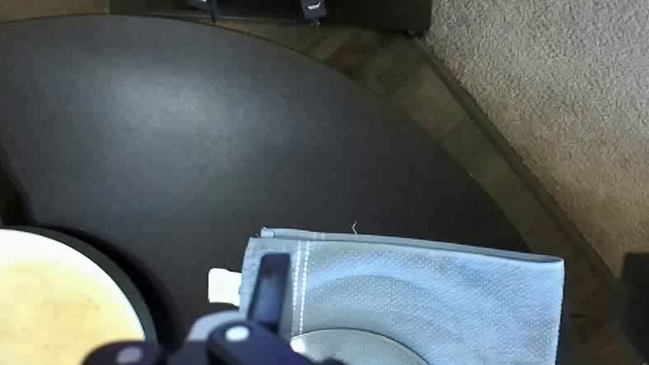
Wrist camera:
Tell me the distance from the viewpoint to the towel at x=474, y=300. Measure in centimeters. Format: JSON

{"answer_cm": 63.1}

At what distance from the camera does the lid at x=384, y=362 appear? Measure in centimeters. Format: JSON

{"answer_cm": 62.4}

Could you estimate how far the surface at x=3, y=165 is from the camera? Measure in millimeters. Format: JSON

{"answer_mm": 627}

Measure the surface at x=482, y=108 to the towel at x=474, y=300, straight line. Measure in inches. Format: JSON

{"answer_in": 38.3}

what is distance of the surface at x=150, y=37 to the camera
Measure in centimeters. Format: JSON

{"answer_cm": 62.2}

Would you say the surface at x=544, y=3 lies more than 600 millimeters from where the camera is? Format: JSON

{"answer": true}

